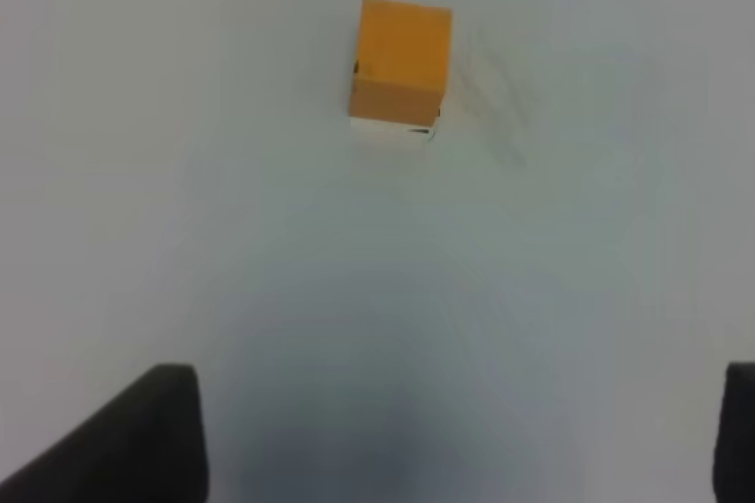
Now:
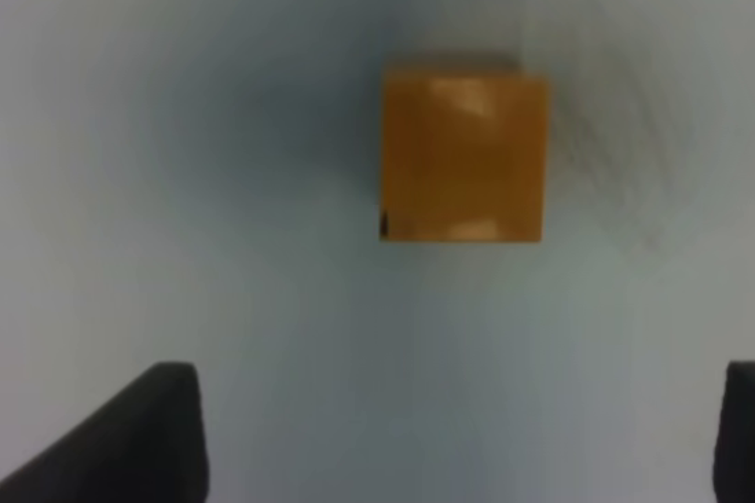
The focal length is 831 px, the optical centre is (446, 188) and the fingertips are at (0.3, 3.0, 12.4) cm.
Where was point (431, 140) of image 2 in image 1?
[386, 29]
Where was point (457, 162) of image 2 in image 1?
[401, 41]
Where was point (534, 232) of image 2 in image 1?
[441, 84]
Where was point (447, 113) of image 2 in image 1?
[397, 17]
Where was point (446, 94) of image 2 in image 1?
[397, 8]
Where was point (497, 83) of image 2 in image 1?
[425, 7]
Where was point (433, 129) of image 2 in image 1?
[388, 24]
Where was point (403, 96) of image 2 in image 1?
[373, 5]
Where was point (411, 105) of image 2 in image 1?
[378, 10]
